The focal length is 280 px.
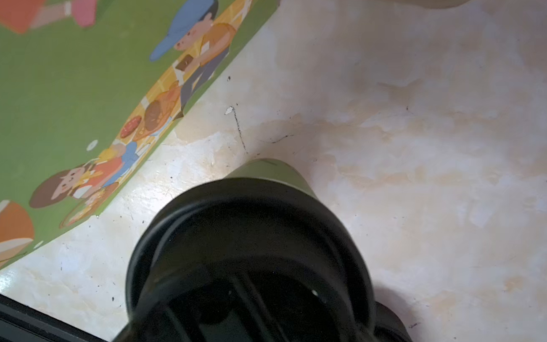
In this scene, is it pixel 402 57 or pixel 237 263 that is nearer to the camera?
pixel 237 263

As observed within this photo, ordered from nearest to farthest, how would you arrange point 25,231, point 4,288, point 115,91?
point 115,91, point 25,231, point 4,288

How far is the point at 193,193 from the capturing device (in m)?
0.09

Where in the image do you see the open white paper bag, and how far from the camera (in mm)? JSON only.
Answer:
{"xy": [3, 104], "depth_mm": 68}

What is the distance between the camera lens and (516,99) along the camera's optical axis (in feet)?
0.66

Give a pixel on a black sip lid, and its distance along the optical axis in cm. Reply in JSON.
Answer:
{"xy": [243, 237], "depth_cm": 7.8}

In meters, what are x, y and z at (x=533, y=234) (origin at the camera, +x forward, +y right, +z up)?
(0.219, 0.179, -0.042)

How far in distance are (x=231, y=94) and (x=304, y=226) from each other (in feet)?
0.46

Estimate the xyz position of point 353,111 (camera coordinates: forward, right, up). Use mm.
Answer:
(204, 54, 39)

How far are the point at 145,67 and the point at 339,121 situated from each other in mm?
136

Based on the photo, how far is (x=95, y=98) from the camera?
10.1cm

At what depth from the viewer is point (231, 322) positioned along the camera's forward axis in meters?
0.08

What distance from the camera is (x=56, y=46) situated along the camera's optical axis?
69 millimetres

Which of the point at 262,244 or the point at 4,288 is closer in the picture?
the point at 262,244

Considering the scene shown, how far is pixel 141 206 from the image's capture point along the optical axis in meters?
0.23

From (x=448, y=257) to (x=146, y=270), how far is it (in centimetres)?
21.8

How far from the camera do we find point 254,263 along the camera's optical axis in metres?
0.07

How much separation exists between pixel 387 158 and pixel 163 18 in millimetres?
169

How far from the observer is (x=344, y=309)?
79mm
